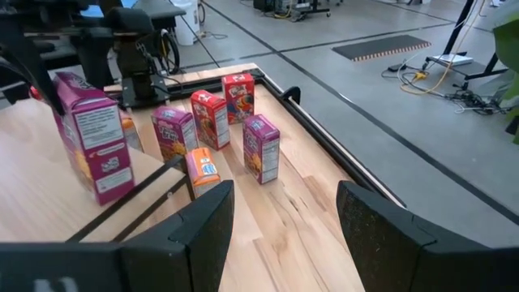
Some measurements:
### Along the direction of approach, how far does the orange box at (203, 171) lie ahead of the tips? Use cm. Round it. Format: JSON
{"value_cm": 26}

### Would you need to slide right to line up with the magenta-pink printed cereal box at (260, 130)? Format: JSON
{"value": false}

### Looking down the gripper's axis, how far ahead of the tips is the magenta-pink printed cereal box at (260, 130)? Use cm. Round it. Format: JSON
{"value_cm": 36}

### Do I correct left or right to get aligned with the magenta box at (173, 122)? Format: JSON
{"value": "left"}

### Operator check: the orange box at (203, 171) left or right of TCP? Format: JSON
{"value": "left"}

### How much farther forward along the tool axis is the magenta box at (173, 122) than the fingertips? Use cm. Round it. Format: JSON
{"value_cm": 39}

